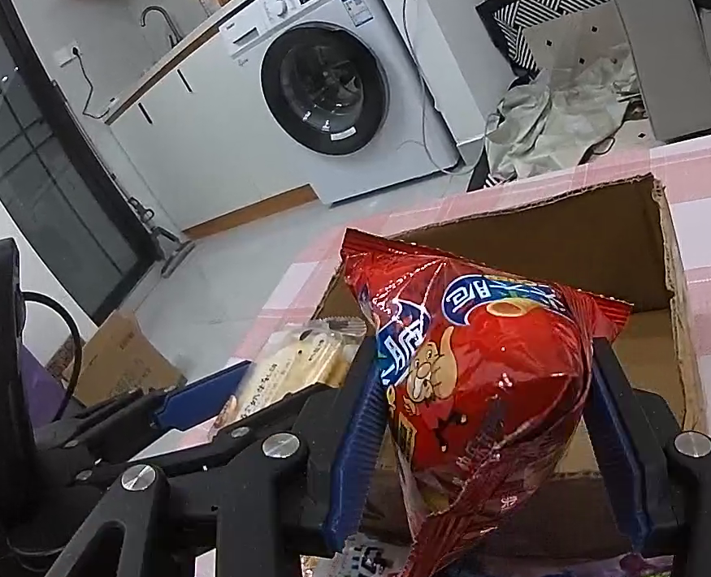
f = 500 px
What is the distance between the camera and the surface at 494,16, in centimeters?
164.8 centimeters.
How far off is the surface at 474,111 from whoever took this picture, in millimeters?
1486 millimeters.
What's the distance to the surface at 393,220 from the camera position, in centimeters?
56.2 centimeters.
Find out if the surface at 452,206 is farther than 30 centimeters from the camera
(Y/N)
Y.
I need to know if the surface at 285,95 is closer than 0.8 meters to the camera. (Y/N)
N.
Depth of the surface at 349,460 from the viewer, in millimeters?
82 millimeters.
